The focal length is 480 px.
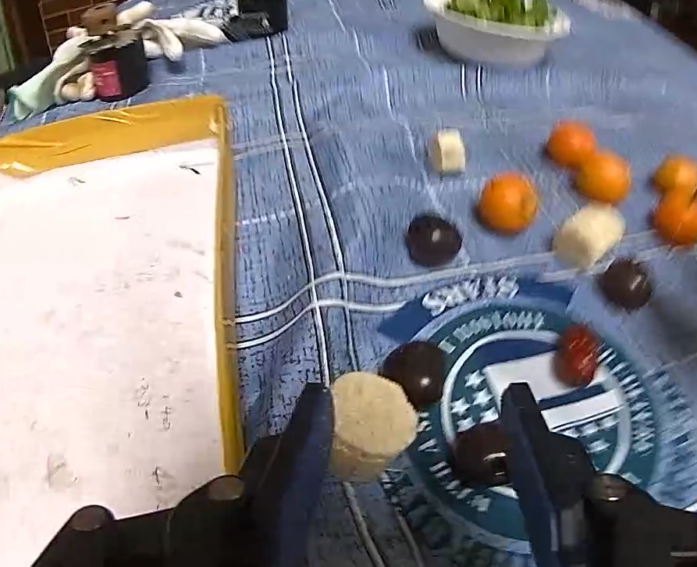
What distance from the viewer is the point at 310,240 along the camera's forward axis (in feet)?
0.825

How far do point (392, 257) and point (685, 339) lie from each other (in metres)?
0.163

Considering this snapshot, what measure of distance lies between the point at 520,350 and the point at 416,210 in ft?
0.343

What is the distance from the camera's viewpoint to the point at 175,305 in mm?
228

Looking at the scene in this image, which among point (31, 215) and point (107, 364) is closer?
point (107, 364)

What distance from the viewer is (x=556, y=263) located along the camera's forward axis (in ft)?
0.798

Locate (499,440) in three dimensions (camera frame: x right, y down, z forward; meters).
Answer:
(0.054, 0.059, 0.164)

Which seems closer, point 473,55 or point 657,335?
point 657,335

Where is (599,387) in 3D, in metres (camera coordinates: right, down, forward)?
(0.111, 0.048, 0.191)

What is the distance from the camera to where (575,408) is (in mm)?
186

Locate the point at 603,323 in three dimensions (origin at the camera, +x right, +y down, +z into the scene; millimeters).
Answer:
(126, 21, 215)

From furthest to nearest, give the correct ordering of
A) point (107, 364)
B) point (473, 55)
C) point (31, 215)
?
point (473, 55)
point (31, 215)
point (107, 364)

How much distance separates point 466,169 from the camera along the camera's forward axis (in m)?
0.300

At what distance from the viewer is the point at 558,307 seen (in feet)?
0.732

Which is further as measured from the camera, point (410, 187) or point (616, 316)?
point (410, 187)

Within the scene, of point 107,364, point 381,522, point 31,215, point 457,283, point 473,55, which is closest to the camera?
point 381,522

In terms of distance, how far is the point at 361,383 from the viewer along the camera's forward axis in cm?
16.1

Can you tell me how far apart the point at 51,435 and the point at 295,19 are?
1.615 feet

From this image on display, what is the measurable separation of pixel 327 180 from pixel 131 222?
0.124 meters

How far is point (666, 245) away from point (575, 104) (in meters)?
0.181

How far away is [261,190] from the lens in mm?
290

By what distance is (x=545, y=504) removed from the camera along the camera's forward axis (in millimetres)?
72

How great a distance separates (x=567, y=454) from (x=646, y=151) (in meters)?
0.340
